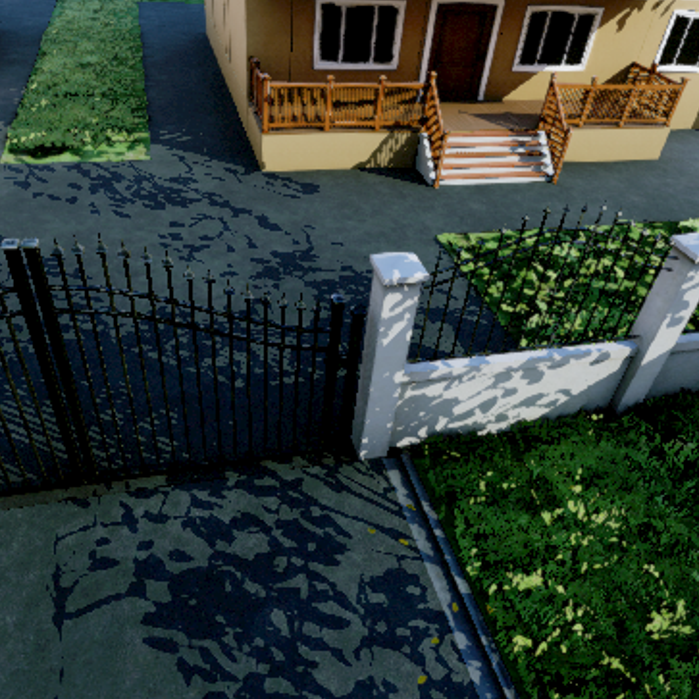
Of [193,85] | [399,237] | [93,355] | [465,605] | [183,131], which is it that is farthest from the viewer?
[193,85]

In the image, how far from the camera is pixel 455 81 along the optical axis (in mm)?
15451

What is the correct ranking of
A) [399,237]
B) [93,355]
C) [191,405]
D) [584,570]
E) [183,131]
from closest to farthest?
[584,570]
[191,405]
[93,355]
[399,237]
[183,131]

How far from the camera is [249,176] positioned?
13.1 metres

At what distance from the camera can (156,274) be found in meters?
9.85

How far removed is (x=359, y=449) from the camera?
7.10 metres

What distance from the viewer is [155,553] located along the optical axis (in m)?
5.89

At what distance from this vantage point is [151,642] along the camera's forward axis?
5215 mm

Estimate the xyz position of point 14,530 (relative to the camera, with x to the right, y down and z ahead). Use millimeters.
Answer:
(-3341, 1809, 5938)

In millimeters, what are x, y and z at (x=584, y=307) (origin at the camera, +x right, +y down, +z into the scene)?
(3788, -661, 10167)

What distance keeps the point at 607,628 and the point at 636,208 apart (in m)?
10.3

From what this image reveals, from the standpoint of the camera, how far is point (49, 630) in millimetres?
5197

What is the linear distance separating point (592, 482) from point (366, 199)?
7.54 metres

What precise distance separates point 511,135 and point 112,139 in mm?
8977

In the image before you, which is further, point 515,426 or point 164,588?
point 515,426

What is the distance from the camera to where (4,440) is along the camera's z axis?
6.88 m

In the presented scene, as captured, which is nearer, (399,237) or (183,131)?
(399,237)

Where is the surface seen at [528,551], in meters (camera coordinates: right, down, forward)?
(1.82, 2.08, 6.28)

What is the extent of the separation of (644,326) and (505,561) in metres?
3.25

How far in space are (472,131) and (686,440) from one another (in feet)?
29.0

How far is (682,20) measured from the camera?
52.7ft

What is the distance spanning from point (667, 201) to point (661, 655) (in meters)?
11.2

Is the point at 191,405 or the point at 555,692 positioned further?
the point at 191,405
